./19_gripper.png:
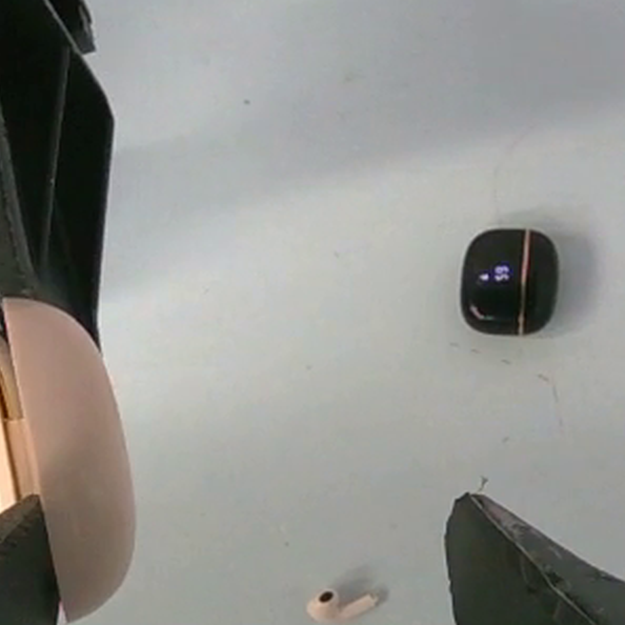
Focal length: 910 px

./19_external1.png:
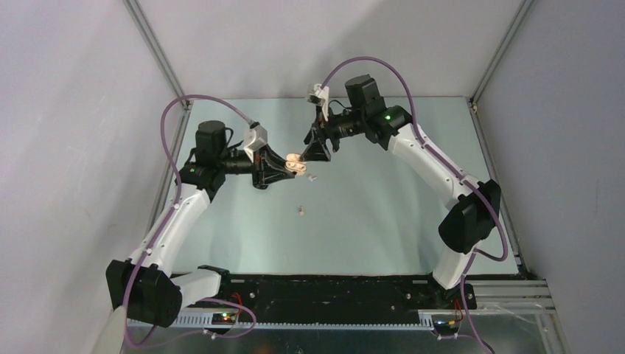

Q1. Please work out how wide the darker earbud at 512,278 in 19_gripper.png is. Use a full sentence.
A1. To fit around the darker earbud at 512,278 in 19_gripper.png, the fingers should spread 0.045 m.

